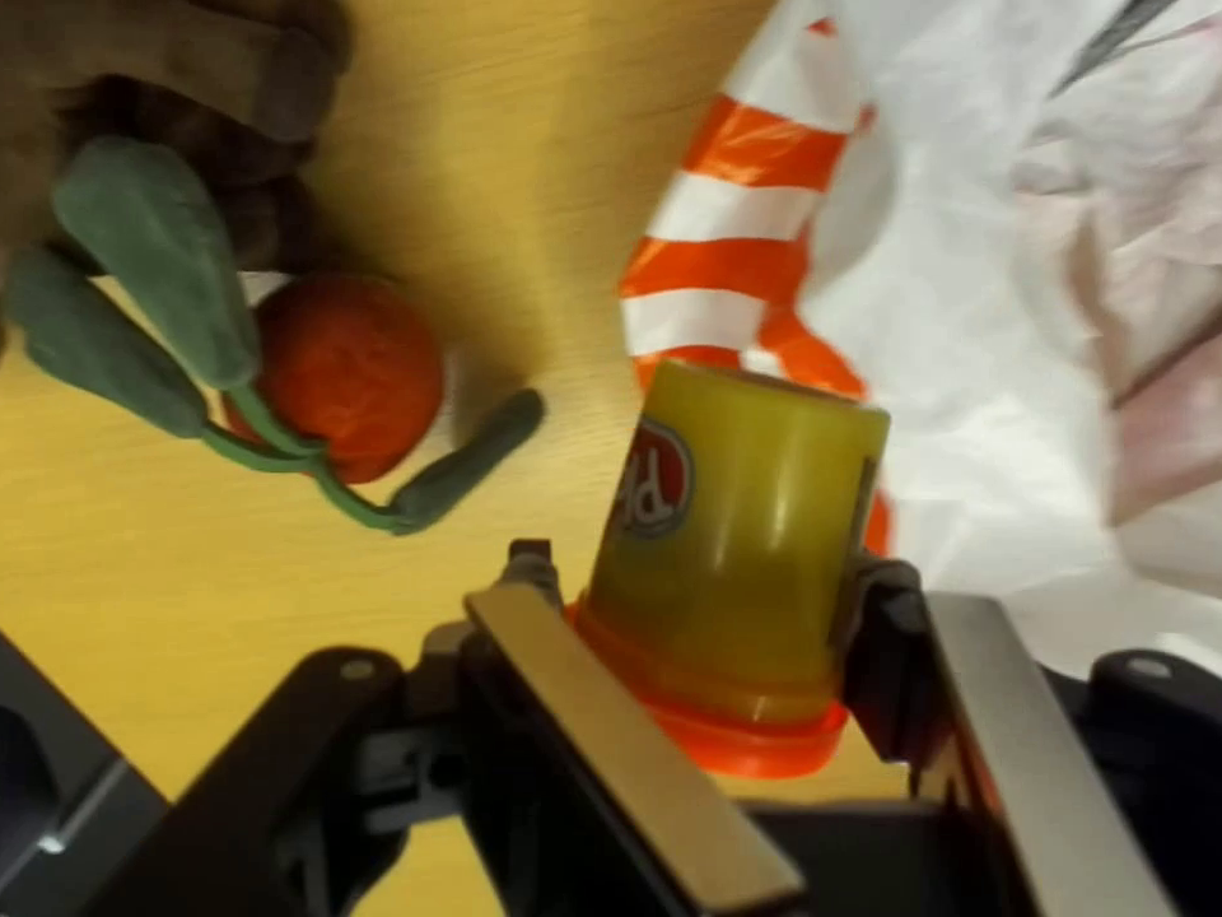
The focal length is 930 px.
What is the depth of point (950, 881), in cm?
8.5
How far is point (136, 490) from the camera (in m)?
0.460
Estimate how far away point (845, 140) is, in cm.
25.5
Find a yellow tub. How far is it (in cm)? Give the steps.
Location: (736, 549)
Edges: (599, 550), (847, 593)
Span in pixels = sqrt((847 - 599)^2 + (593 - 550)^2) = 252 px
Physical span ≈ 3.9 cm
Distance from the camera = focal length * physical span / span in pixels = 930 * 3.9 / 252 = 14.4 cm
